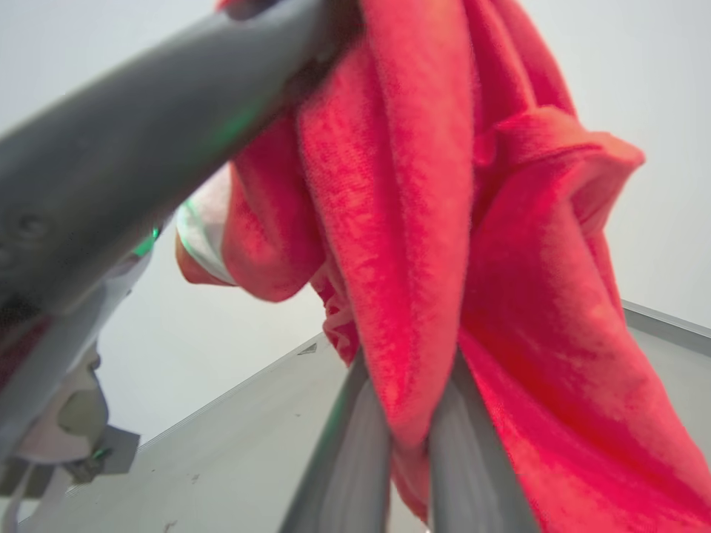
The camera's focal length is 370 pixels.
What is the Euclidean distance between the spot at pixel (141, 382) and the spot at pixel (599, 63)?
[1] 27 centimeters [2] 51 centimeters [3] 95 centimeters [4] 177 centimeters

[3] 95 centimeters

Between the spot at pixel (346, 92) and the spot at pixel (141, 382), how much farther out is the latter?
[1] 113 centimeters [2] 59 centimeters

[2] 59 centimeters

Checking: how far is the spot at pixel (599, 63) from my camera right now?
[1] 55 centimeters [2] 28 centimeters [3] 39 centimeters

[1] 55 centimeters

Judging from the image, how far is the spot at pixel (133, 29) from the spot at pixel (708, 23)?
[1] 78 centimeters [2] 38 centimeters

[1] 78 centimeters

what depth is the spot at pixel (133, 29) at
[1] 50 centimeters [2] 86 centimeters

[1] 50 centimeters

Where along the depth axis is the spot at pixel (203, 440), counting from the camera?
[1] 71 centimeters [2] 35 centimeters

[1] 71 centimeters

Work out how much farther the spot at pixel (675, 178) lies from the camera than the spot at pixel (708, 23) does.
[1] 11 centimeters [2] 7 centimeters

[1] 11 centimeters

